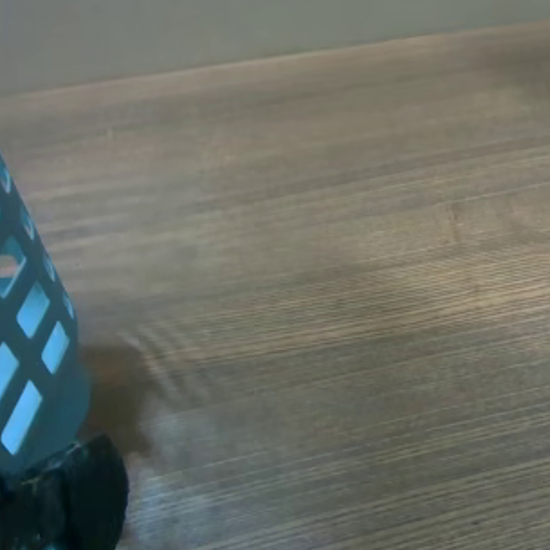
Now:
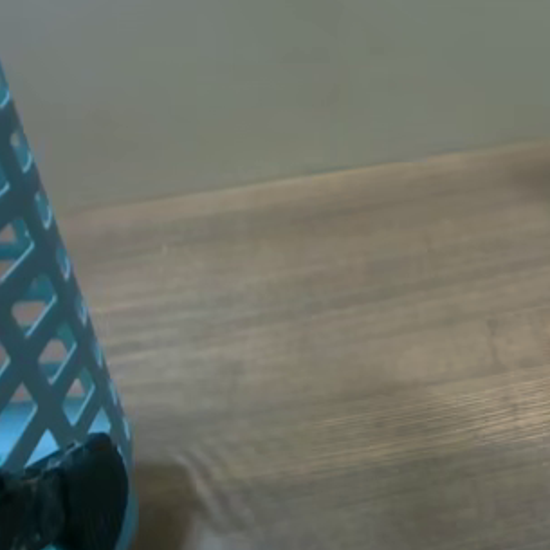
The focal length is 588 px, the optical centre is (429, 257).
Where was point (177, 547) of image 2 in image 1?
[132, 424]
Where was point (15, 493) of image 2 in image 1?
on the gripper
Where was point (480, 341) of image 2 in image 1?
[443, 225]
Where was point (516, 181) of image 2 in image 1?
[485, 65]
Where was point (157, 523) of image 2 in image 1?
[111, 402]
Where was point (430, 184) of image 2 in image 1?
[394, 68]
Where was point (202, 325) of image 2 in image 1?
[153, 210]
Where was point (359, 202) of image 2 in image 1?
[319, 86]
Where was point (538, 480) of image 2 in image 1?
[497, 357]
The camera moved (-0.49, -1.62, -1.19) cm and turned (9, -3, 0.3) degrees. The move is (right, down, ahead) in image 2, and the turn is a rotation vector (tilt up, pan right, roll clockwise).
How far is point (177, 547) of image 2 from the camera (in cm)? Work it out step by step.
Same point in image 1: (132, 424)
Lens distortion: small
Corrected for the turn = (132, 424) rotated by (-9, 3, -0.3) degrees = (155, 525)
Disparity in x = 155 − 177 = -22 px
Pixels from centre = 155 − 429 = -274 px
Depth = (focal length × move right − pixels from centre × move ahead) ÷ disparity = (588 × (-0.49) − (-274) × (-1.19)) ÷ (-22) = (-288.12 − 326.06) ÷ (-22) = -614.18 ÷ (-22) = 27.9 cm
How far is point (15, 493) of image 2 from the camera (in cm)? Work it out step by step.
Same point in image 1: it moves with the camera, so can't triangulate
Depth by eye ≈ 7.3 cm
